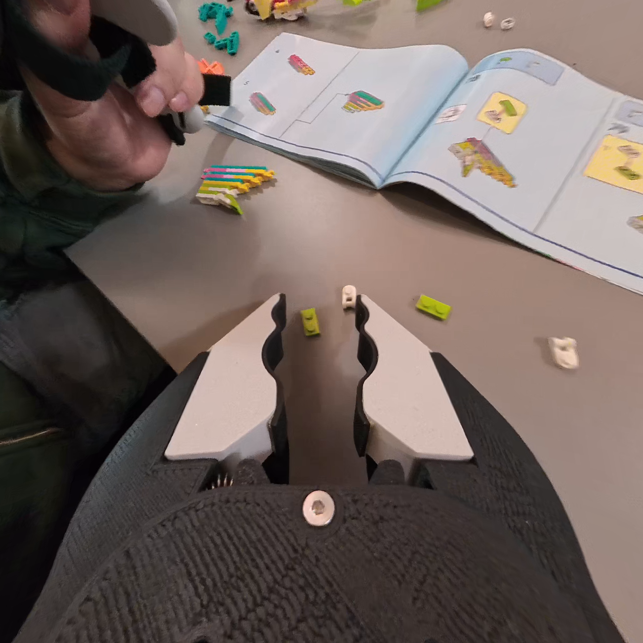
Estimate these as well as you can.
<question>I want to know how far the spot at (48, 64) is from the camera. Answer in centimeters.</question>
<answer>10</answer>
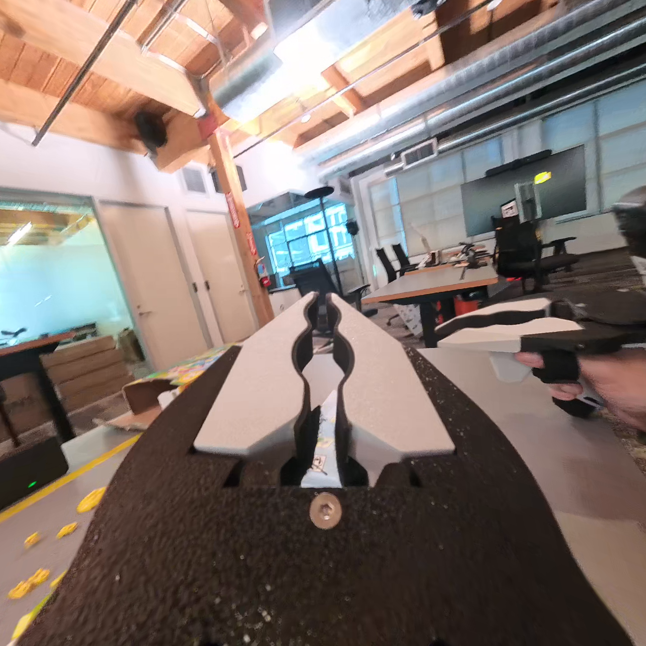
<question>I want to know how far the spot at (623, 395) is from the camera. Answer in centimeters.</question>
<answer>21</answer>
